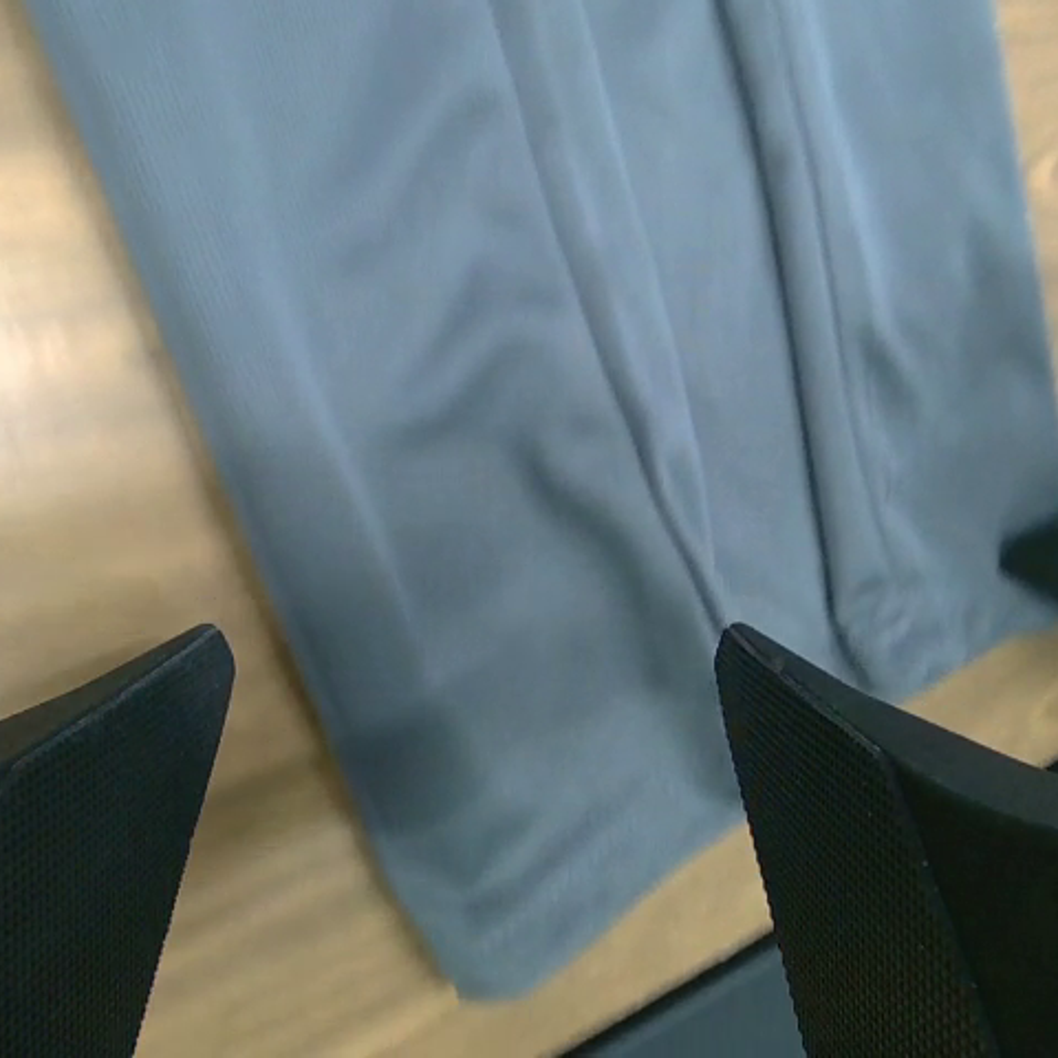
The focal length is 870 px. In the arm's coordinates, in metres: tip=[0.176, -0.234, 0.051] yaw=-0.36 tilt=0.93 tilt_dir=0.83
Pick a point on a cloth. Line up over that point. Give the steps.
Cloth: pixel (602, 331)
Spot straight below the gripper: (397, 623)
Offset right in the picture ≈ 0.049 m
Offset up in the picture ≈ 0.065 m
Picture right, in the arm's axes = (cos(yaw), sin(yaw)) = (cos(-0.36), sin(-0.36)) = (0.936, -0.352)
Picture up, in the arm's axes = (-sin(yaw), cos(yaw)) = (0.352, 0.936)
Move = offset right × picture right + offset up × picture up = 0.049 × (0.936, -0.352) + 0.065 × (0.352, 0.936) = (0.069, 0.044) m
New position = tip + move = (0.176, -0.234) + (0.069, 0.044) = (0.245, -0.190) m
Length of the move = √(0.069² + 0.044²) = 0.082 m
Lined up before moving (within 0.02 m)? 0.082 ≥ 0.02, so no
